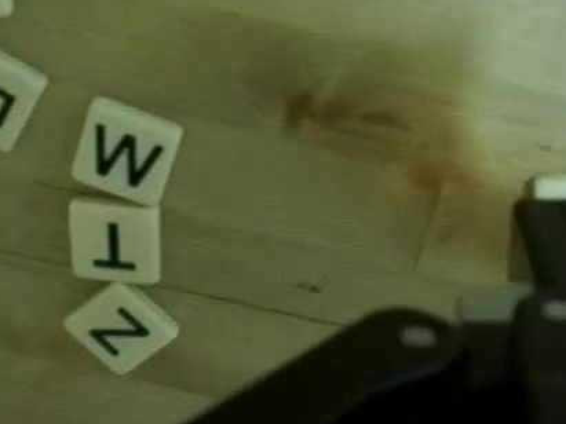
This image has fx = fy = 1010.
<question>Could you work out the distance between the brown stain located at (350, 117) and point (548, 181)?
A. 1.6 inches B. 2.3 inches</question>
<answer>A.</answer>
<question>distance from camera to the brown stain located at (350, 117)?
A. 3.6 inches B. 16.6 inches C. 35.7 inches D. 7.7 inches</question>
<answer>D.</answer>
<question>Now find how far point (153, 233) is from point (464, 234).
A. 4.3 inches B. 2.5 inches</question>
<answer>B.</answer>
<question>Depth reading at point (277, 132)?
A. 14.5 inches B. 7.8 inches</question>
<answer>B.</answer>
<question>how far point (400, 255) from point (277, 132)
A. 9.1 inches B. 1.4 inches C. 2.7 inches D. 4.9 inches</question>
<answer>B.</answer>
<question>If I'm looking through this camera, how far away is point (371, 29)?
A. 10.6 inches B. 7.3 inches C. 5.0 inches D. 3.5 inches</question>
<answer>B.</answer>
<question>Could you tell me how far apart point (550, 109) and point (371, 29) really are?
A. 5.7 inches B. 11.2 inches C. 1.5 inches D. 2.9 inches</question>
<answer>C.</answer>
